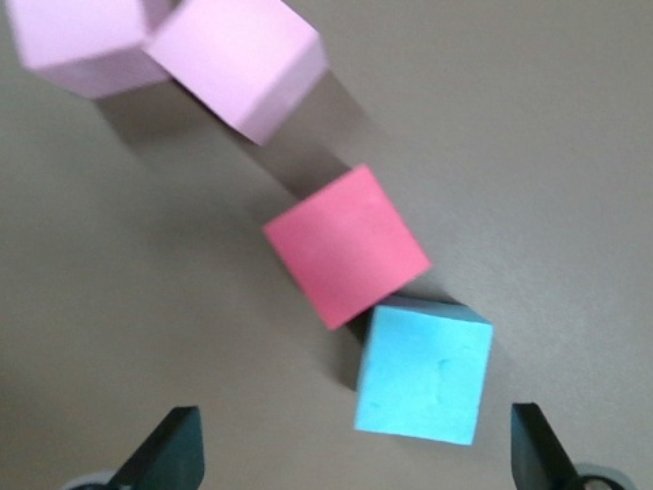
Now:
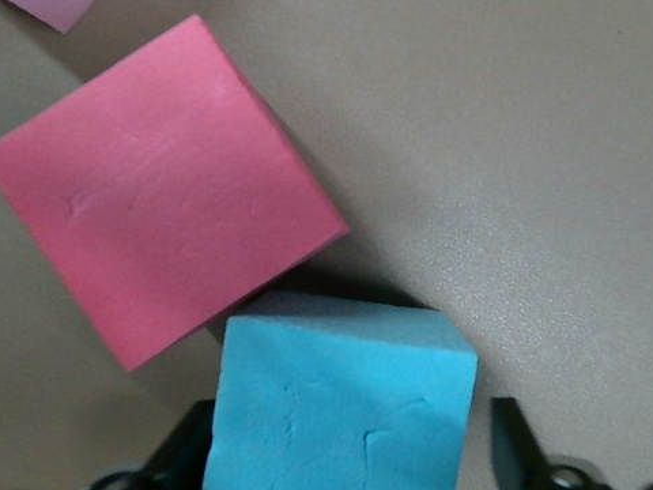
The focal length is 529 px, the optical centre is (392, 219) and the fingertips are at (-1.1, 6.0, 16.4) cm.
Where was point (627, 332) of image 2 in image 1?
[574, 320]
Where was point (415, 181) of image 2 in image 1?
[455, 233]
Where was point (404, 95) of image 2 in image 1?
[450, 184]
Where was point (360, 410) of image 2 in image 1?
[437, 350]
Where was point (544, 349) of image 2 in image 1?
[526, 329]
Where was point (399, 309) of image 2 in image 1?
[446, 305]
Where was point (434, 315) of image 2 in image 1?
[466, 308]
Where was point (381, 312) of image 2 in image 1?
[438, 306]
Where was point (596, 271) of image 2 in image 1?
[556, 285]
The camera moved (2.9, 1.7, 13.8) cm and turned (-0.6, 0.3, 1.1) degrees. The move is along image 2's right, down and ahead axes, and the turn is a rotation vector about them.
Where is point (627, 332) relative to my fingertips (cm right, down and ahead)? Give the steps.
Same point in image 1: (574, 320)
Lens distortion: small
Corrected for the turn = (574, 320) rotated by (0.6, -0.3, -1.1) degrees = (572, 311)
Shift in x = 572 - 627 = -55 px
Pixels from centre = 572 - 392 = 180 px
Depth = (focal length × move right - pixels from centre × move ahead) / shift = (529 × 2.9 - 180 × 13.8) / (-55) = (1534.1 - 2484) / (-55) = -949.9 / (-55) = 17.3 cm
Right of the camera = (x - centre x) × depth / focal length = (627 - 392) × 17.3 / 529 = 7.7 cm
Down from the camera = (y - centre y) × depth / focal length = (332 - 219) × 17.3 / 529 = 3.7 cm
Offset = (right, down, depth) - fingertips = (7.7, 3.7, 17.3) - (-1.1, 6.0, 16.4) = (8.8, -2.3, 0.9) cm
Would closing now pinch that exact spot? no
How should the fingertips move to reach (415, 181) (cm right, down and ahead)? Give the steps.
Same point in image 1: (455, 233)
Lens distortion: small
Corrected for the turn = (455, 233) rotated by (0.6, -0.3, -1.1) degrees = (452, 226)
Shift in y = 226 - 181 = 45 px
Pixels from centre = 226 - 219 = 7 px
Depth = (focal length × move down - pixels from centre × move ahead) / shift = (529 × 1.7 - 7 × 13.8) / 45 = (899.3 - 96.6) / 45 = 802.7 / 45 = 17.8 cm
Right of the camera = (x - centre x) × depth / focal length = (415 - 392) × 17.8 / 529 = 0.8 cm
Down from the camera = (y - centre y) × depth / focal length = (181 - 219) × 17.8 / 529 = -1.3 cm
Offset = (right, down, depth) - fingertips = (0.8, -1.3, 17.8) - (-1.1, 6.0, 16.4) = (1.9, -7.3, 1.4) cm
Would closing now pinch that exact spot? no
